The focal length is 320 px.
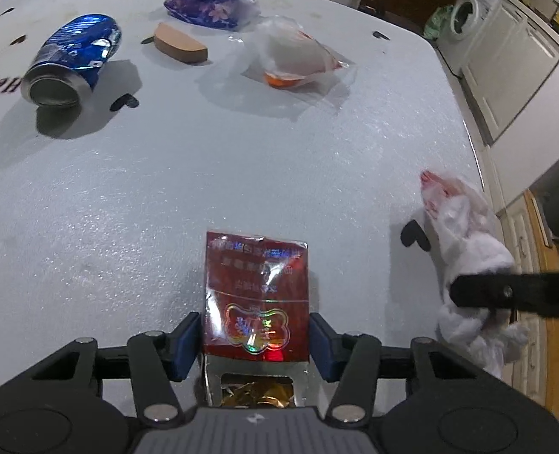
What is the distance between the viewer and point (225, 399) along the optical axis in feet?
0.39

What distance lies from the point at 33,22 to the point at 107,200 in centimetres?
41.9

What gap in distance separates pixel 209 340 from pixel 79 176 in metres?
0.16

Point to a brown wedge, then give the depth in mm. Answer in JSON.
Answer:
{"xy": [179, 44], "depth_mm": 266}

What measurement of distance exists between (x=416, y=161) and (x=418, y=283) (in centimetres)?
11.8

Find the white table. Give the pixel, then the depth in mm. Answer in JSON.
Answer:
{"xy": [127, 191], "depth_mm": 194}

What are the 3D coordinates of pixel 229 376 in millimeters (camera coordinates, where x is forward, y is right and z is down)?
(123, -20, 63)

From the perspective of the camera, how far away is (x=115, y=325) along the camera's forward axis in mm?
152

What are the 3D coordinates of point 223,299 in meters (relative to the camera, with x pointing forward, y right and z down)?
(0.134, -0.024, 0.031)

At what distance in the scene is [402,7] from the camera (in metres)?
2.31

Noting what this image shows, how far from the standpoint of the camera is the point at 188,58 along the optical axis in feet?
0.89

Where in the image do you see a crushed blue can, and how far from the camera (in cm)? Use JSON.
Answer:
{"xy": [75, 57], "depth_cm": 18.5}

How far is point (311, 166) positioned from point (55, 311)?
199 mm

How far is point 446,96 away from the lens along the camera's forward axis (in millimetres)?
345

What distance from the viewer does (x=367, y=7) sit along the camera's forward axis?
1.90 meters

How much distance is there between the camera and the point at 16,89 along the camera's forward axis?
226 mm

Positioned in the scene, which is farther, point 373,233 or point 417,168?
point 417,168

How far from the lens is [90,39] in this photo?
198mm

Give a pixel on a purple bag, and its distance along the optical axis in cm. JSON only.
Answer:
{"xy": [213, 4], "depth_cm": 30.9}

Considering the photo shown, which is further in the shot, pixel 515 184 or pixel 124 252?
pixel 515 184

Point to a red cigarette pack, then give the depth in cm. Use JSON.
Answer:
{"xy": [255, 297], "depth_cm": 13.8}

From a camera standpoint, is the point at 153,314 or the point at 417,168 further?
the point at 417,168
